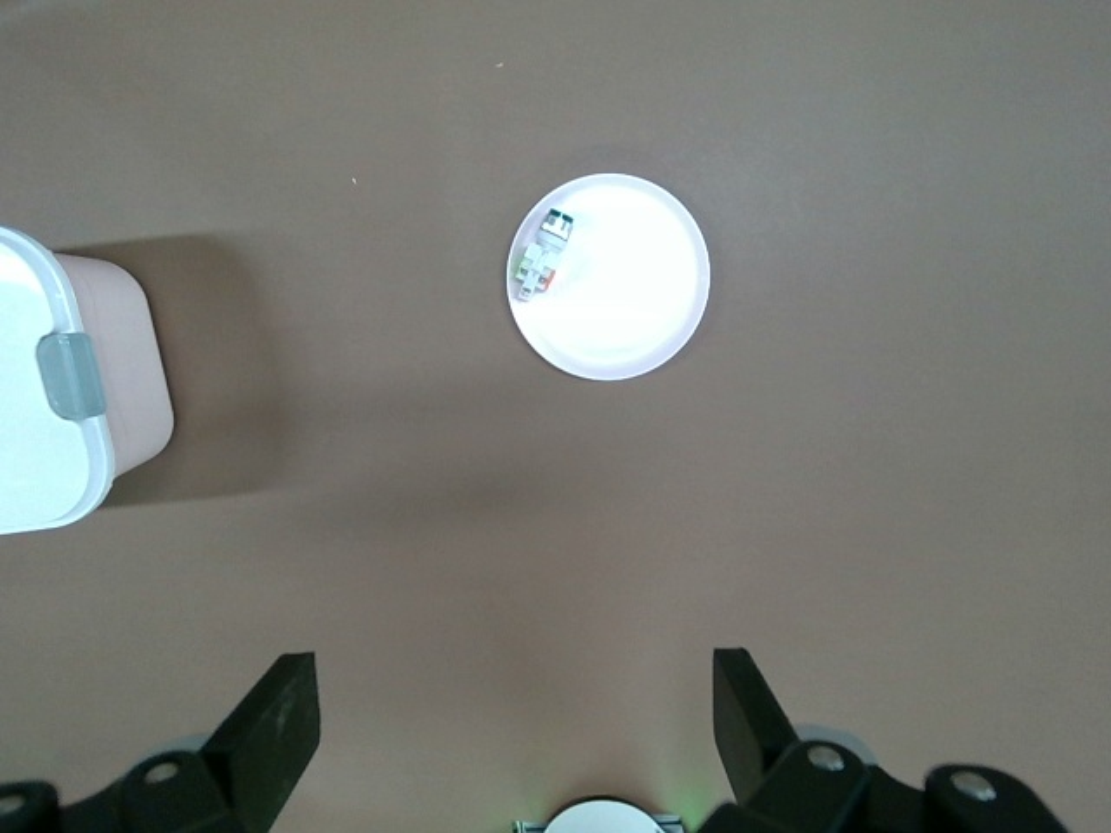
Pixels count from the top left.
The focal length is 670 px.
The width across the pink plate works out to 7.2 inches.
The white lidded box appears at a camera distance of 20.0 inches.
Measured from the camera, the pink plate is 24.7 inches away.
